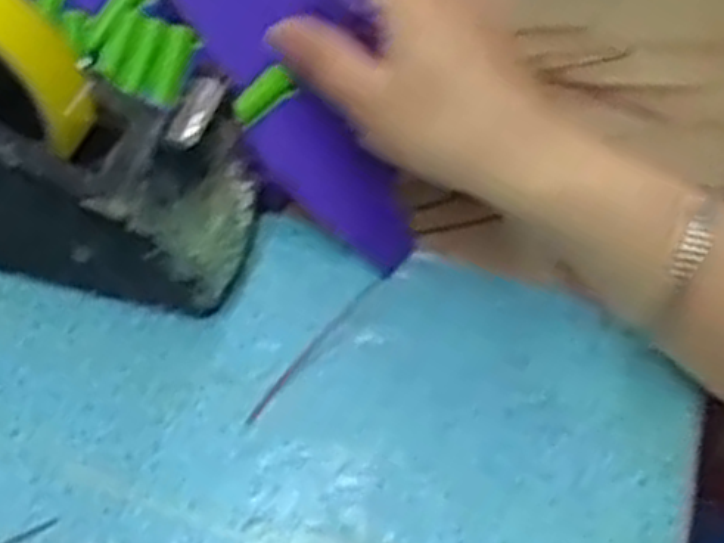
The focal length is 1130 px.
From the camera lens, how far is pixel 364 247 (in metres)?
0.449

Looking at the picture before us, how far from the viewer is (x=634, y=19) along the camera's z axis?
0.534 metres

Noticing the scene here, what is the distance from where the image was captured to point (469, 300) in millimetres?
441

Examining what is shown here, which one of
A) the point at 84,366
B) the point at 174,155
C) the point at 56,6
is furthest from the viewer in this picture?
the point at 56,6

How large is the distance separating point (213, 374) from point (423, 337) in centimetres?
8.0

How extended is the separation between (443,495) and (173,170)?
144 millimetres

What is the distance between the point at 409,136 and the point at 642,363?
0.118 m

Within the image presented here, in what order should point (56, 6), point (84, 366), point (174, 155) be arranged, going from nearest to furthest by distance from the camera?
point (174, 155), point (84, 366), point (56, 6)

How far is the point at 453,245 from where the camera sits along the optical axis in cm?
45.3

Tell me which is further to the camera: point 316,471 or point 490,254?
point 490,254

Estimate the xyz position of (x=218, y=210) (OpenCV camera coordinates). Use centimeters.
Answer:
(-5.1, -2.2, 39.8)

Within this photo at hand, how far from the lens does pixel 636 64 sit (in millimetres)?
516

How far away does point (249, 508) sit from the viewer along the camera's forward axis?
1.267ft

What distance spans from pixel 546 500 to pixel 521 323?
0.229 feet

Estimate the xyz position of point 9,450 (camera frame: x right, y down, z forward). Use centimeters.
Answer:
(-12.5, 6.4, 39.1)

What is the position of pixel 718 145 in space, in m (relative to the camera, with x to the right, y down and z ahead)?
(0.150, -0.054, 0.498)

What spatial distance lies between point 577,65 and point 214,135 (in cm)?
19.9

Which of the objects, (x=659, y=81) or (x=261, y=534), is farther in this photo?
(x=659, y=81)

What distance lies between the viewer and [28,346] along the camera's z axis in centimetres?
41.6

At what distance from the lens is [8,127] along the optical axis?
389 mm

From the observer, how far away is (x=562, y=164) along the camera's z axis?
0.404m

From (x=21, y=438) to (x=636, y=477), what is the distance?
215mm

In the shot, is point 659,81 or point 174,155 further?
point 659,81
